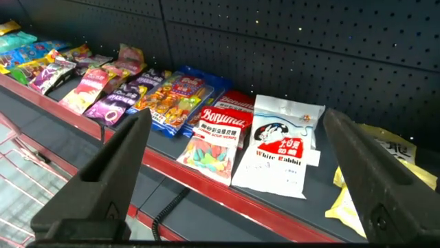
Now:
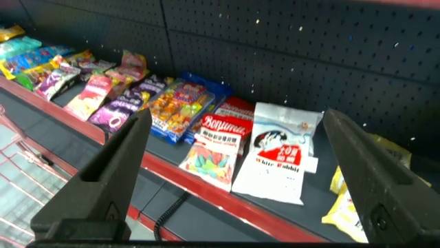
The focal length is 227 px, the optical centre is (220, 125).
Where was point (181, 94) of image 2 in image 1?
[179, 87]
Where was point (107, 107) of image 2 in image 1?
[103, 101]
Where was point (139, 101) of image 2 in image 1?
[136, 95]
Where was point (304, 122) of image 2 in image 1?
[305, 115]
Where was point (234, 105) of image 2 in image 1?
[233, 98]
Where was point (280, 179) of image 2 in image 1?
[281, 172]
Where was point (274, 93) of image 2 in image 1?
[275, 85]
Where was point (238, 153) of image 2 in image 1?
[237, 146]
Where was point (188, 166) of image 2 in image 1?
[186, 160]
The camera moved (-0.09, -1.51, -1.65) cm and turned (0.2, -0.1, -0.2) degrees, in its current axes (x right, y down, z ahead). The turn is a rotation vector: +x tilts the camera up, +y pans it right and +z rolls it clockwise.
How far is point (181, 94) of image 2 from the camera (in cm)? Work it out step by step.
Match in image 1: (179, 87)
Lens distortion: small
With the camera's turn undone = (179, 87) rotated by (-0.2, 0.1, 0.2) degrees = (180, 88)
Shift in y = 88 - 94 = -6 px, too small to triangulate
Depth by eye ≈ 63.8 cm
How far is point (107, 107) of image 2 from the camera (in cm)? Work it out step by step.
Match in image 1: (103, 101)
Lens distortion: small
With the camera's turn undone = (103, 101) rotated by (-0.2, 0.1, 0.2) degrees = (104, 101)
Shift in y = 101 - 107 = -6 px, too small to triangulate
Depth by eye ≈ 64.8 cm
